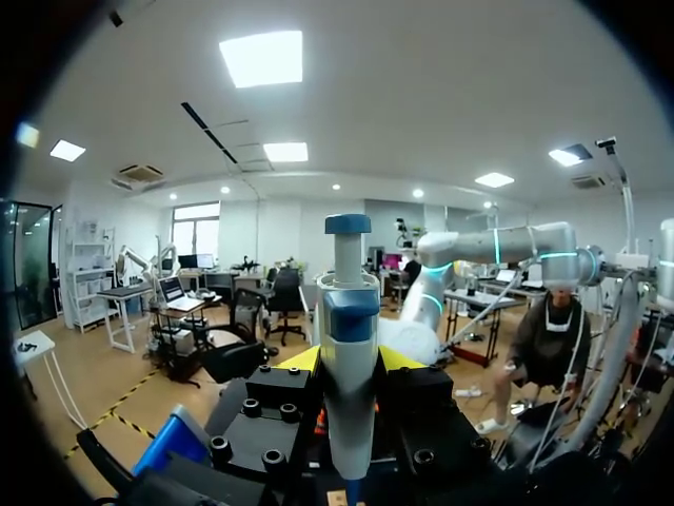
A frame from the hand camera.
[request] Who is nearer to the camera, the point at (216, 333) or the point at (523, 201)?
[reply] point at (216, 333)
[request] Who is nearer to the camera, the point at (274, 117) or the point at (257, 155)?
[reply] point at (274, 117)
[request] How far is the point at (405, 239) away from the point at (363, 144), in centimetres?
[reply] 144
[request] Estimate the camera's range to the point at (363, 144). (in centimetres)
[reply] 272
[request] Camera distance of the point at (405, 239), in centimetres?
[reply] 241
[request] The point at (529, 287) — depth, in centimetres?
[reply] 248
